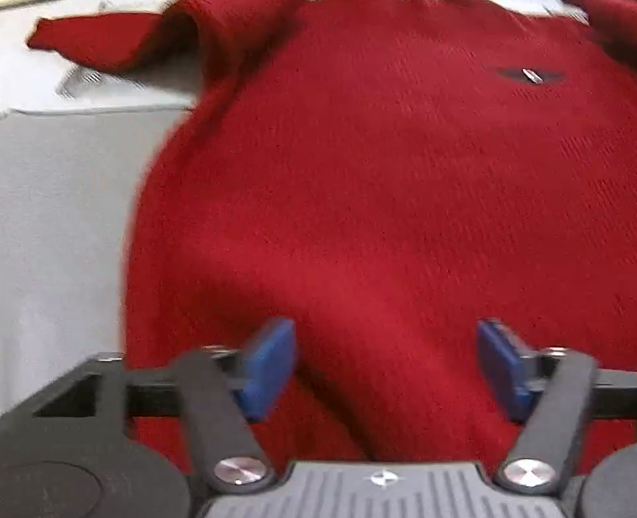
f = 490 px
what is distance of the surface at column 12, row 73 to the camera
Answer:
around 477 mm
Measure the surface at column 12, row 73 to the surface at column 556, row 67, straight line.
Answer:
around 614 mm
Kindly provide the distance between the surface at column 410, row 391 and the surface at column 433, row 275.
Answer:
around 84 mm
